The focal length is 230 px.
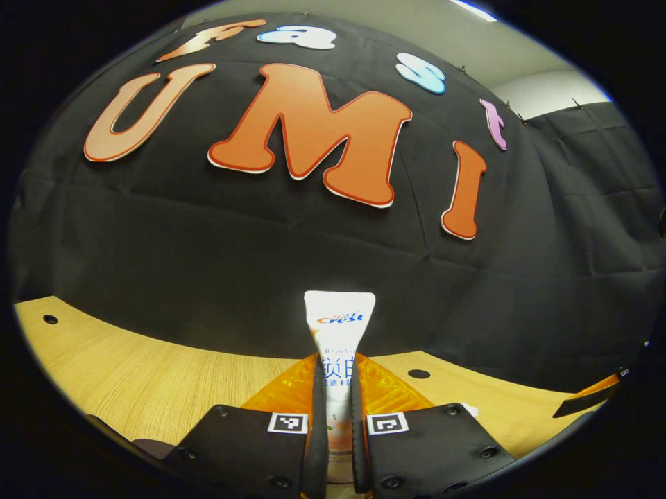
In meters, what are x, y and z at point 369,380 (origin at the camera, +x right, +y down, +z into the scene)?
(0.019, 0.078, 0.098)

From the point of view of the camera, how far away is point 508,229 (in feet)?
2.18

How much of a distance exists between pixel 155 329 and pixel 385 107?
2.538 feet

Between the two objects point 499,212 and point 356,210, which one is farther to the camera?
point 499,212

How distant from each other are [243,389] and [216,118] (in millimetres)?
574

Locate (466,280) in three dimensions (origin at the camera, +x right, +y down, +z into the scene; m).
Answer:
(0.423, 0.108, 0.607)

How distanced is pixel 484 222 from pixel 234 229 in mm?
721

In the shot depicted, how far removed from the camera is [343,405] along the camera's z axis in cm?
8.7

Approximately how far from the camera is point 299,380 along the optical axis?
96mm

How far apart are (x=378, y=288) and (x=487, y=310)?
50.0 centimetres

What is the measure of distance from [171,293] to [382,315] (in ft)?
1.57

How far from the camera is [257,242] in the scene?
0.39 m

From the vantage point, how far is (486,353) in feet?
1.95

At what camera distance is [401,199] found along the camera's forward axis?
0.49m

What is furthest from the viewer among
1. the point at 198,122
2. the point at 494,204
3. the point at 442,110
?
the point at 494,204

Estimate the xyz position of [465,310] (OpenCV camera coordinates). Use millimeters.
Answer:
(440, 229, 617)

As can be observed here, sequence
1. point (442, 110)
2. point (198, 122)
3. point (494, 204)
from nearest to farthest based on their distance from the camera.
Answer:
point (198, 122) → point (442, 110) → point (494, 204)

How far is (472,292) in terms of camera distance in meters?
0.62

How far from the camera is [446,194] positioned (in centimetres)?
54.3

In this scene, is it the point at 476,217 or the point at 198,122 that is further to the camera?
the point at 476,217

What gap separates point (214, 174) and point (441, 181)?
1.799ft

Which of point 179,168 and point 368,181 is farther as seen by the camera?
point 368,181

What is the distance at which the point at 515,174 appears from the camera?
2.212 feet
